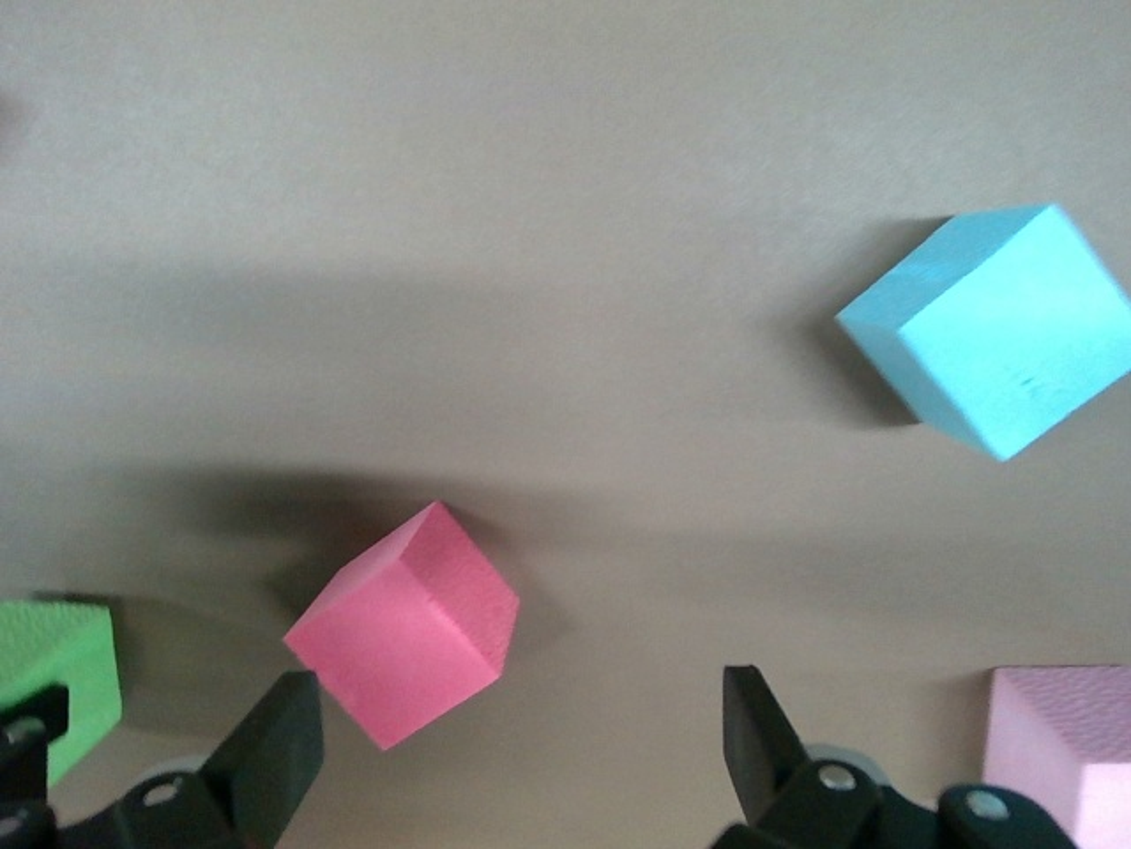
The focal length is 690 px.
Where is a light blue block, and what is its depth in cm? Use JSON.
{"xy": [999, 328], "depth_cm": 21.8}
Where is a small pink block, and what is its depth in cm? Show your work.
Position in the image: (407, 635)
Endpoints: (333, 693), (490, 566)
Apparent size = sqrt((490 - 333)**2 + (693 - 566)**2) = 202 px
Actual size ~ 7.9 cm
Distance from the camera = focal length * actual size / apparent size = 690 * 7.9 / 202 = 27.0 cm
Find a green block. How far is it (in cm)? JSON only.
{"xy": [53, 641], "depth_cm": 29.3}
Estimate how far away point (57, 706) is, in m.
0.279
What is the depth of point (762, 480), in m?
0.293
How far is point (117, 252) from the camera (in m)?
0.281
